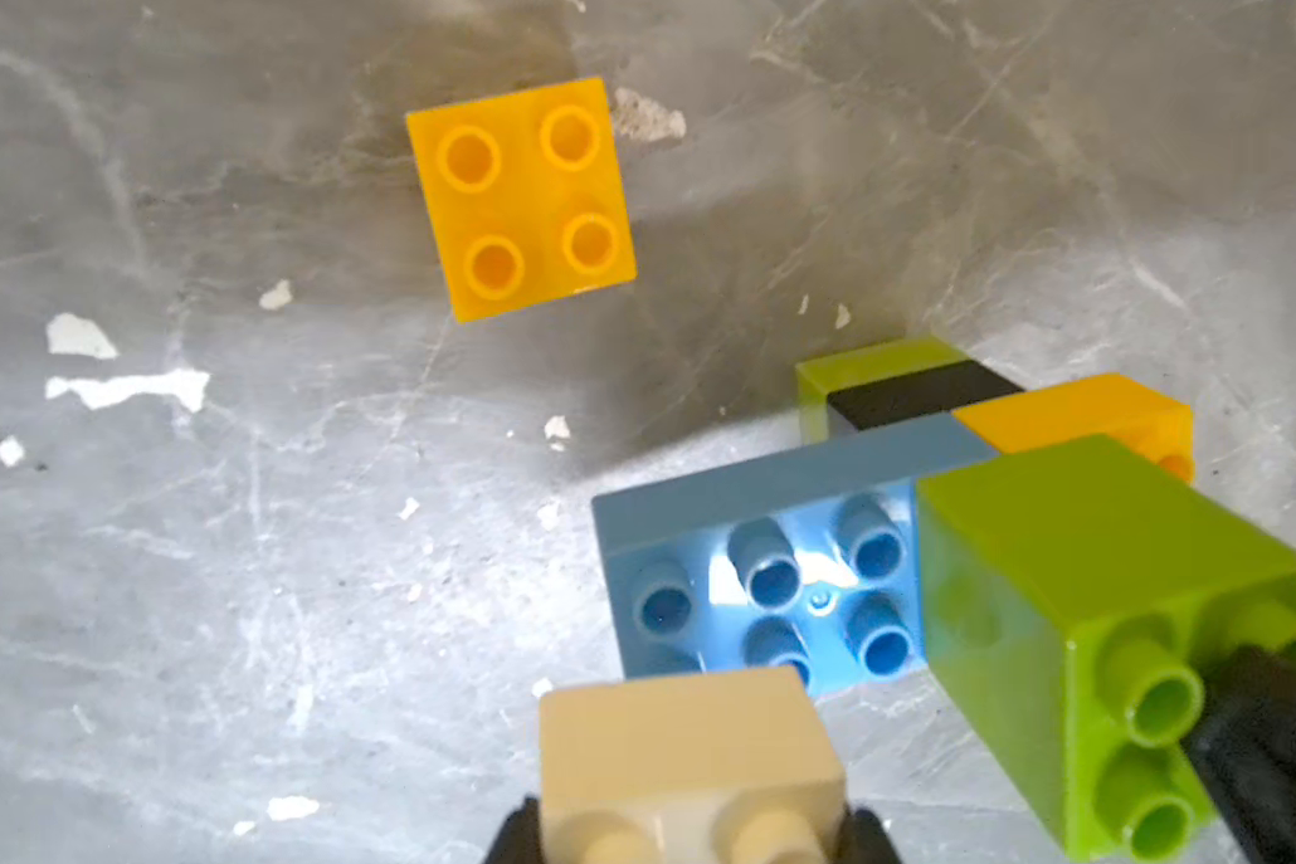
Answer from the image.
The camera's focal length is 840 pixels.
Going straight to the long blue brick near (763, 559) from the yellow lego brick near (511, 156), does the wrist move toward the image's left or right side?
Right.

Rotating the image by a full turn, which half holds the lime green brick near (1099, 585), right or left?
Right.

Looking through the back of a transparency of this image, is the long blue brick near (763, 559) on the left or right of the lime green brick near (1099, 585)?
Right.

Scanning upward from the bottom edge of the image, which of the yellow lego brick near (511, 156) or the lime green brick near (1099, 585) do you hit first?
The lime green brick.

